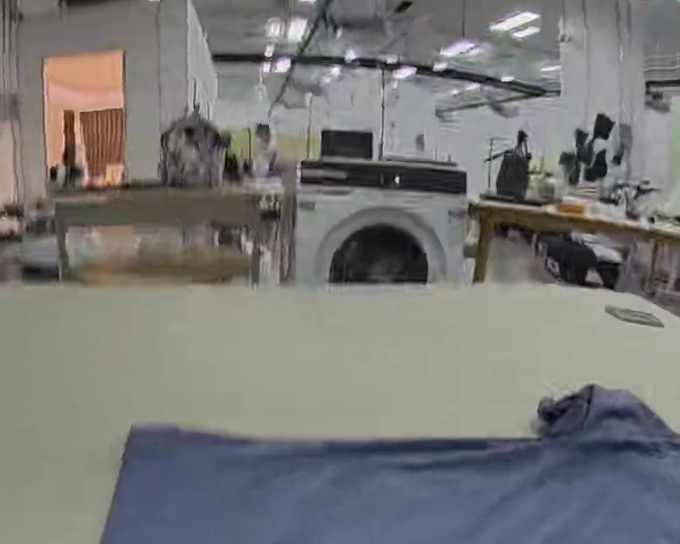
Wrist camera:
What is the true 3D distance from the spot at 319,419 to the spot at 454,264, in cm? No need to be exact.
~129 cm.
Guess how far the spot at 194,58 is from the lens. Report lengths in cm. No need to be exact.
~630 cm.
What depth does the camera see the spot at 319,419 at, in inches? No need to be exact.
~20 in.
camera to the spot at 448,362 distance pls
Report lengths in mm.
~695 mm.
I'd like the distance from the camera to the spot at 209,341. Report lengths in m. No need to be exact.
~0.69 m.
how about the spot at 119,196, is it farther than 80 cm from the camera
Yes.
